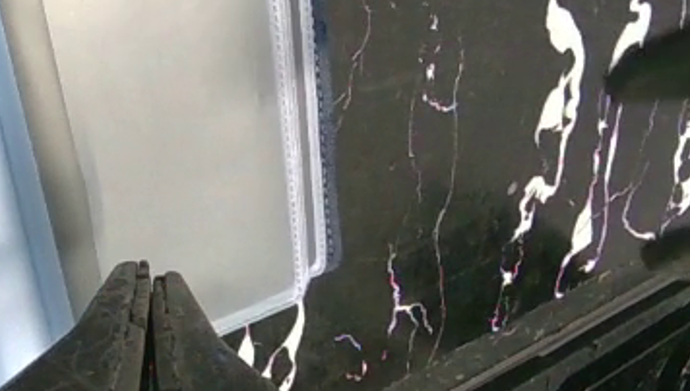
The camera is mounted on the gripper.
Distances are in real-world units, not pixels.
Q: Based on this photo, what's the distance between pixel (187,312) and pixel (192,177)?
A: 5.9 cm
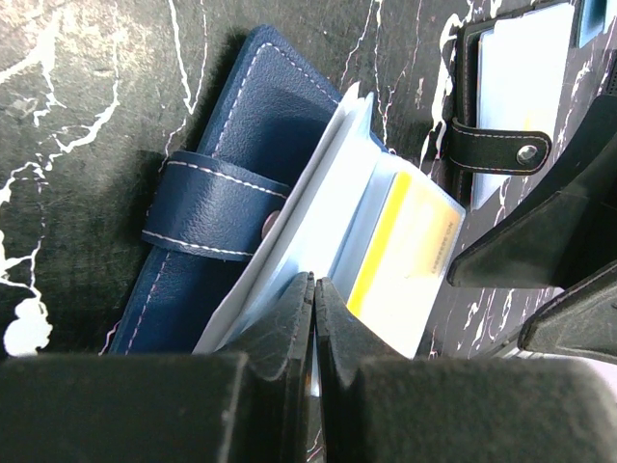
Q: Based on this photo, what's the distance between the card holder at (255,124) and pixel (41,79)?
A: 5.0 cm
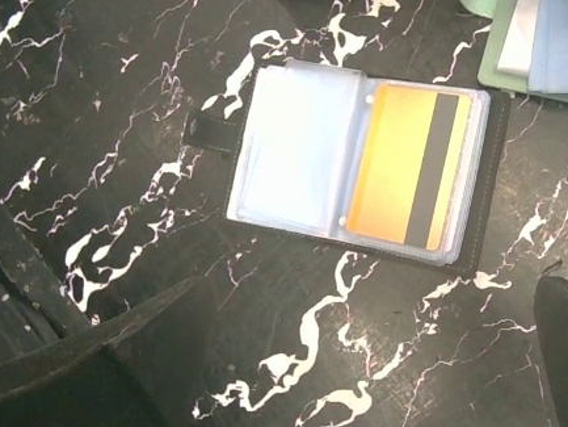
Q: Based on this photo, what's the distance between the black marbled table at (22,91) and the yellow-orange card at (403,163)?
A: 27.8 cm
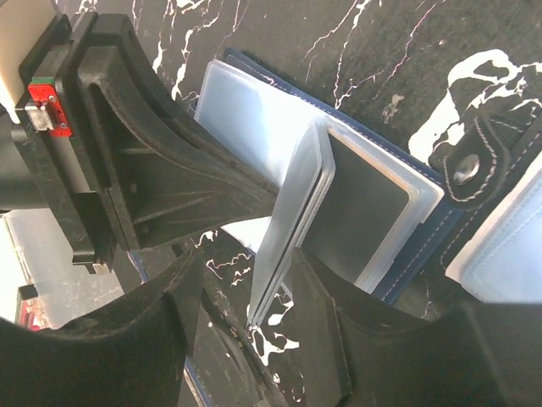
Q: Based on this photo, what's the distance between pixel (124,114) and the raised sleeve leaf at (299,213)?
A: 8.2 cm
